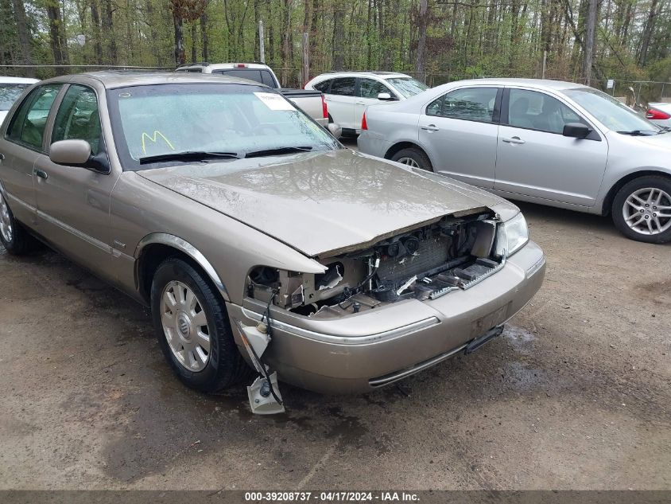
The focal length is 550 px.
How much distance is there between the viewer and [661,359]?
349 cm

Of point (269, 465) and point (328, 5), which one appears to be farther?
point (328, 5)

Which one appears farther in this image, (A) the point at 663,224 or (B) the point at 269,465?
(A) the point at 663,224

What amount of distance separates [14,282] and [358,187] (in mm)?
3327

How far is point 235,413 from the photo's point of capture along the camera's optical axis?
292 centimetres

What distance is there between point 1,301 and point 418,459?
3.55m

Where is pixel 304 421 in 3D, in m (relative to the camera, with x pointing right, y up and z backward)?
(-0.16, -0.89, -2.86)

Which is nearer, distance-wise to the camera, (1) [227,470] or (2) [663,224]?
(1) [227,470]

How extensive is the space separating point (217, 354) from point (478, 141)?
16.1 feet

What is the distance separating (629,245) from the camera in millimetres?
5678

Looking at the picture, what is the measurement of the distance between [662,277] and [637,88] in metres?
21.1

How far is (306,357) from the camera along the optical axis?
2.39m

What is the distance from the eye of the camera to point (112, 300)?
170 inches

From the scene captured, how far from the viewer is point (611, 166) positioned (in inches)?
228

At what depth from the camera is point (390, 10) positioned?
29607mm

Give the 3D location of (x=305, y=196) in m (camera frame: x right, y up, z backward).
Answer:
(-0.16, 0.30, -2.95)

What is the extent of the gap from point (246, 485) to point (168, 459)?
16.7 inches

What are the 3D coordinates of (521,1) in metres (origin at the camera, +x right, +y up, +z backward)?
(9.95, 13.38, -29.35)

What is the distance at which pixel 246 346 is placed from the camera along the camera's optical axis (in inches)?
102

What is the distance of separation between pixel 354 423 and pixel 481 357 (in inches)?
43.3

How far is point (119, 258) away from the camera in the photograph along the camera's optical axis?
333 centimetres

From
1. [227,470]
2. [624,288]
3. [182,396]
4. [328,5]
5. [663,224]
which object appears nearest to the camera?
[227,470]

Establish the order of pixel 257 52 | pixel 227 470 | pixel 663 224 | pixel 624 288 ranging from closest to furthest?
pixel 227 470, pixel 624 288, pixel 663 224, pixel 257 52
